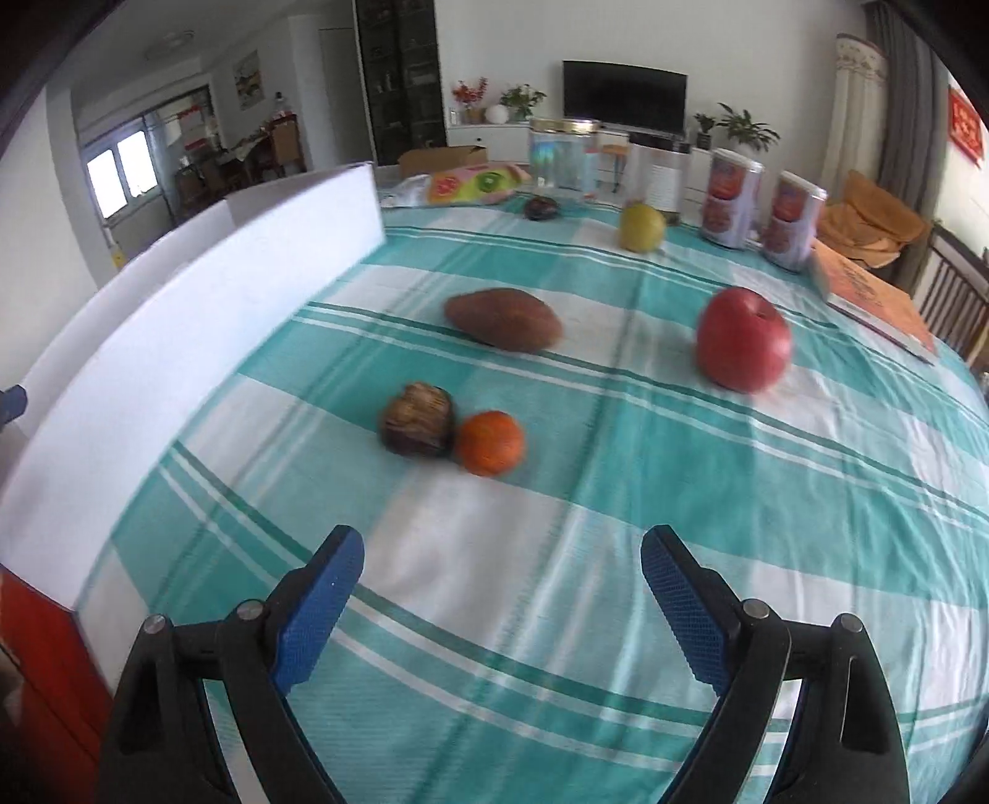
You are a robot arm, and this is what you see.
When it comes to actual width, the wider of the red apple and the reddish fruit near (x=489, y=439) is the red apple.
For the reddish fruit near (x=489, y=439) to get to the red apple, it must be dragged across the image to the right.
